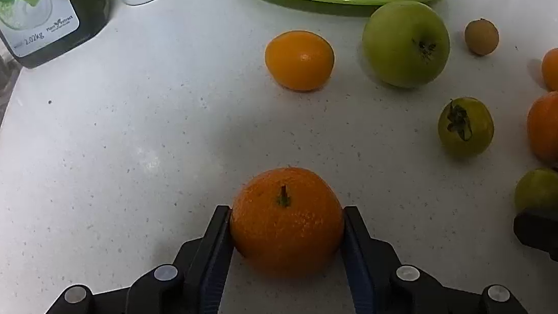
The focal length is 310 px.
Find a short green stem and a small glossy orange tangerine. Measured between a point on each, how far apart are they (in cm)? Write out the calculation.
Short green stem: at (284, 199), depth ≈ 9.7 cm
Small glossy orange tangerine: at (300, 60), depth ≈ 15.9 cm
Gap across the image ≈ 5.9 cm
Depth gap = 15.9 - 9.7 = 6.2 cm
Straight-line distance = √(gap across the image² + depth gap²) = √(5.9² + 6.2²) = 8.6 cm
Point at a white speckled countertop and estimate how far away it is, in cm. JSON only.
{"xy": [111, 156], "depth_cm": 15.8}
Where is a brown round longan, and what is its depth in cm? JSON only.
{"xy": [482, 37], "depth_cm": 17.9}
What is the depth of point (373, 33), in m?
0.15
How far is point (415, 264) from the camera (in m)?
0.11
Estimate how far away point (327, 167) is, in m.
0.15
